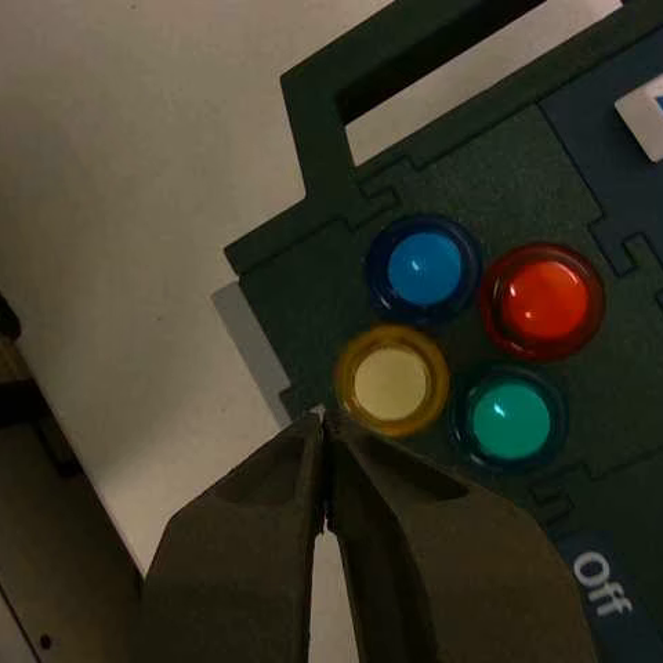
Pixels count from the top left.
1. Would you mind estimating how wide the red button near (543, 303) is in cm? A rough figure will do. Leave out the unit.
3
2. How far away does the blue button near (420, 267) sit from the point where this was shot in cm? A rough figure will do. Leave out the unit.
16
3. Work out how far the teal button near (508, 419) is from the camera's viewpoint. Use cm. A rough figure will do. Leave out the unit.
16
